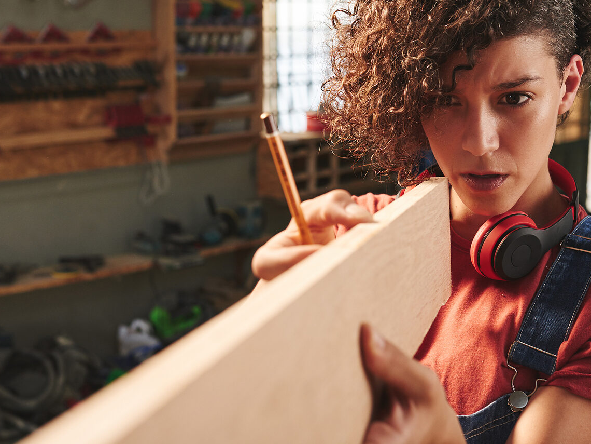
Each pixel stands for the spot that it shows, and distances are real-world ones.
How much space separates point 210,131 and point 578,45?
13.1ft

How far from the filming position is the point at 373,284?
0.58 metres

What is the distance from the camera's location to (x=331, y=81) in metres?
1.29

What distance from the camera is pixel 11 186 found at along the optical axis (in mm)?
3917

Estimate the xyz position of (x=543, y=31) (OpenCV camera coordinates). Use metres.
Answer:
(0.37, -0.28, 0.89)

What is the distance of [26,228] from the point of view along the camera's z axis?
4.01 meters

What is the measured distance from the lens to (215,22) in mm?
4585

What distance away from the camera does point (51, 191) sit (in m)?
4.12

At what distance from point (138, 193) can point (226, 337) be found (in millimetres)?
4404

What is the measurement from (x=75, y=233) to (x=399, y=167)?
139 inches

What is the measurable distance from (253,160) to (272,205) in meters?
0.46

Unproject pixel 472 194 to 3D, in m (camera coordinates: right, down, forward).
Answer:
(0.28, -0.04, 0.95)

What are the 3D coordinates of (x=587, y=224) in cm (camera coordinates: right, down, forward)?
(47, 0, 96)

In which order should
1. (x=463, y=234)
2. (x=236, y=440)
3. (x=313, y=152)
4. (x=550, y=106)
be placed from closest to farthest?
(x=236, y=440)
(x=550, y=106)
(x=463, y=234)
(x=313, y=152)

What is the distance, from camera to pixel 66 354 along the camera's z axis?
3641mm

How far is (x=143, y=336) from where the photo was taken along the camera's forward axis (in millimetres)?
4207

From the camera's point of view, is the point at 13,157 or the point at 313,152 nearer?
the point at 13,157

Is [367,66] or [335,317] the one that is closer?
[335,317]

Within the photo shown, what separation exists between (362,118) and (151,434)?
936 mm

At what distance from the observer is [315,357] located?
0.46 meters

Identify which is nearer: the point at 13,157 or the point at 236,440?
the point at 236,440

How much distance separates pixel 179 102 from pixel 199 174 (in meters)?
0.65

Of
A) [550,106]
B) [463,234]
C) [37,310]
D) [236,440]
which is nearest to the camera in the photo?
[236,440]
